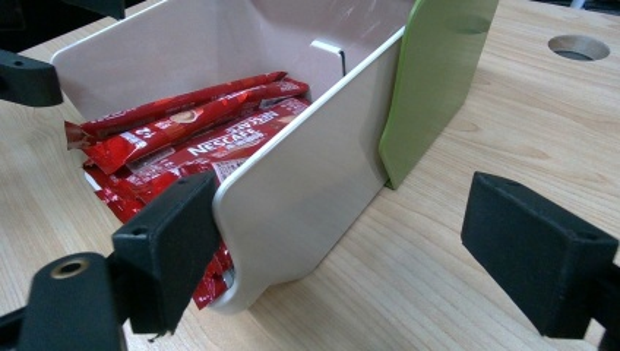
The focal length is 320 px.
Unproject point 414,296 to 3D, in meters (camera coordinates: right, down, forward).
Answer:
(0.058, 0.066, 0.174)

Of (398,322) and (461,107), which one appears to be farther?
(461,107)

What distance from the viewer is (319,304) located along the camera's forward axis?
0.575 ft

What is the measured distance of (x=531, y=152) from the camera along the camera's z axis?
0.758 feet

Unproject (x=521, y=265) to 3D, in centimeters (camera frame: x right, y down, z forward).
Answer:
(5.0, 2.1, 7.4)

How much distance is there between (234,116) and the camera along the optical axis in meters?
0.199

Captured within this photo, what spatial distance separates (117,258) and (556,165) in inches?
10.45

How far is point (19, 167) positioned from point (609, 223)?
1.439 feet

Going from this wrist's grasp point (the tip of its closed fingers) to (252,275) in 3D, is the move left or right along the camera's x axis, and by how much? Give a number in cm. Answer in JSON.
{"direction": "left", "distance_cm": 2.9}

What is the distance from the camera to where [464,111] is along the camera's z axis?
10.51 inches

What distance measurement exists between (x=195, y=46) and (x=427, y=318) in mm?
209

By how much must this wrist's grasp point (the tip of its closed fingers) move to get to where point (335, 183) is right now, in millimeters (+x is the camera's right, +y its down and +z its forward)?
(3, -3, 28)

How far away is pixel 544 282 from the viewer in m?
0.068

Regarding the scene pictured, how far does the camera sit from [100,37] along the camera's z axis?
161 mm

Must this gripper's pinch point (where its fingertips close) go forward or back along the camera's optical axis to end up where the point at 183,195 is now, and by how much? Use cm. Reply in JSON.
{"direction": "back", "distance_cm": 4.2}

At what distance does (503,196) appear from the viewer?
3.15 inches

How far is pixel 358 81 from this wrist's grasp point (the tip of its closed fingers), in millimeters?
43

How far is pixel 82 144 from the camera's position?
16.5 cm

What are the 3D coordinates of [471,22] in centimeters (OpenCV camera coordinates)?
(9.4, -8.9, 18.3)

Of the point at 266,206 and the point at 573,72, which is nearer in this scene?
the point at 266,206

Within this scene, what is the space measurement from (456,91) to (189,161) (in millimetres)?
192

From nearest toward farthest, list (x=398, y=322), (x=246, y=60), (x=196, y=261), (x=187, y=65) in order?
(x=196, y=261) < (x=398, y=322) < (x=187, y=65) < (x=246, y=60)

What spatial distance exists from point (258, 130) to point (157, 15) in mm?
86

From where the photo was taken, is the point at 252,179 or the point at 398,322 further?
the point at 398,322

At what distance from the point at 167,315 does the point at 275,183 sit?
0.043m

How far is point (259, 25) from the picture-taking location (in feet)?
0.735

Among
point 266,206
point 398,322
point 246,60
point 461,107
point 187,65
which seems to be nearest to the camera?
point 266,206
